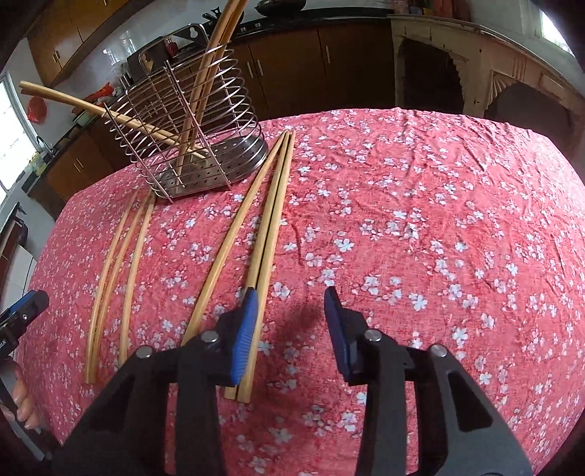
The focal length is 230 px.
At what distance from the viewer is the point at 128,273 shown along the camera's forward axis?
7.20 inches

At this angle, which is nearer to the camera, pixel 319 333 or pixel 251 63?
pixel 319 333

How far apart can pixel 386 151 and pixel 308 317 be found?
7.19 inches

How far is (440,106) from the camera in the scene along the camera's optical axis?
2.275 ft

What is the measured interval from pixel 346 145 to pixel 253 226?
0.448ft

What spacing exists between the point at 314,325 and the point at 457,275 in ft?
0.341

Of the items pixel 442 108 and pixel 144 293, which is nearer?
pixel 144 293

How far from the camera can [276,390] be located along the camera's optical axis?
0.109 meters

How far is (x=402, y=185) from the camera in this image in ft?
0.586

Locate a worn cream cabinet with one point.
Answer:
(475, 62)

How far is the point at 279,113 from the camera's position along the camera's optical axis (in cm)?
125.1

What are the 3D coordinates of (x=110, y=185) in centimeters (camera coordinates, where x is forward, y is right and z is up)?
(32.6, -35.7, 10.6)

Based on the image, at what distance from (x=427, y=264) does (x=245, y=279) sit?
0.128 metres

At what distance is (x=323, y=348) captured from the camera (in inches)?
4.69

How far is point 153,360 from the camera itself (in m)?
0.062

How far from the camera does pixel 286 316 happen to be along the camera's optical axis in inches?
5.31

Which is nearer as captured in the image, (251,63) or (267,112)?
(251,63)

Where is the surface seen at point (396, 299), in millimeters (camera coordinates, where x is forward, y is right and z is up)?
(126, 66, -38)
